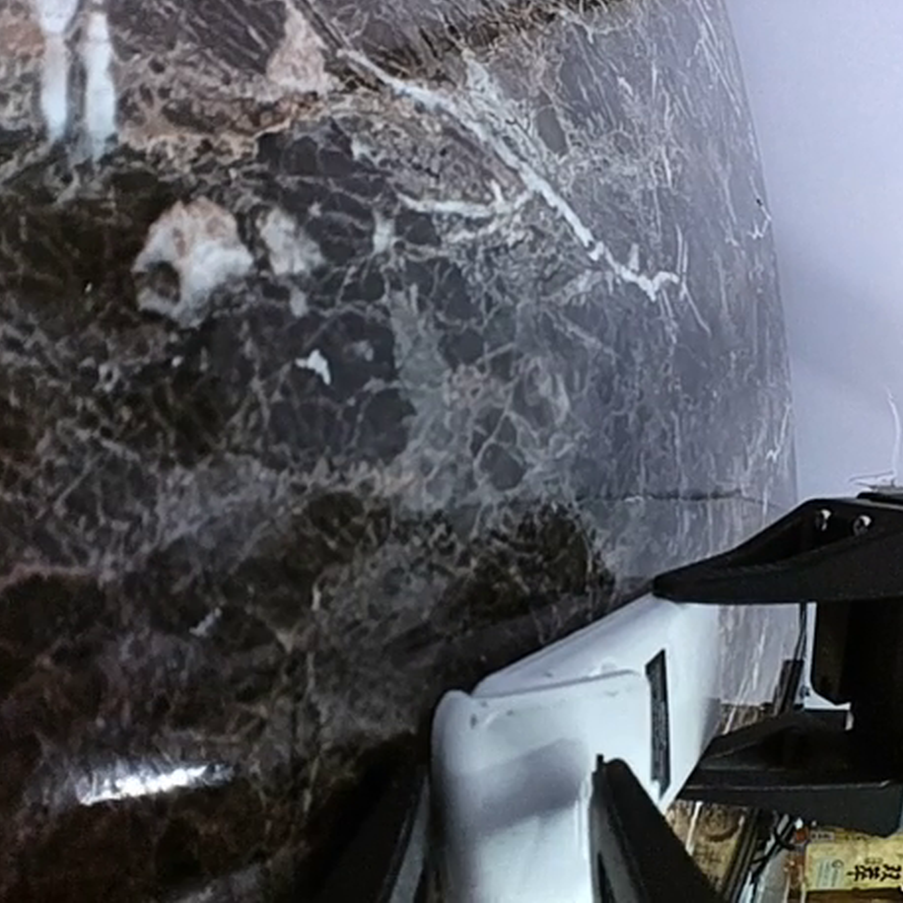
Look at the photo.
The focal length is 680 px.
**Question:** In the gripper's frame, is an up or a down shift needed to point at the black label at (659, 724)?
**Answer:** down

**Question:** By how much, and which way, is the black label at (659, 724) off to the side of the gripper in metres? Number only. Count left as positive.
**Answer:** -0.034

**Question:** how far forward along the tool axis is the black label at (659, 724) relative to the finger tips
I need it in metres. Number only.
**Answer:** 0.039

